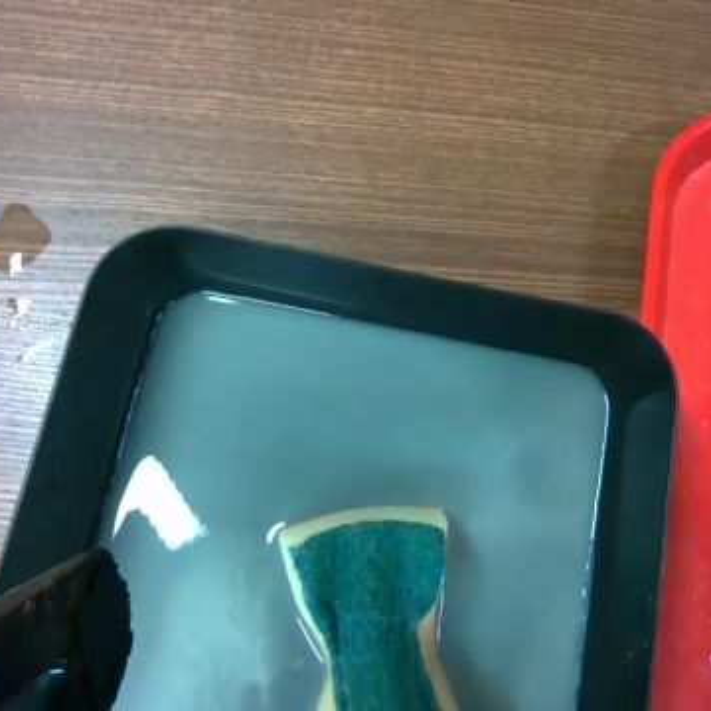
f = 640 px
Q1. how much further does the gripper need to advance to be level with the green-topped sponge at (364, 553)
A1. 7.7 cm

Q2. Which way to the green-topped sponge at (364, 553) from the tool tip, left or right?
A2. Left

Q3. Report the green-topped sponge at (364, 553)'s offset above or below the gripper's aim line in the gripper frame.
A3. 6.7 cm down

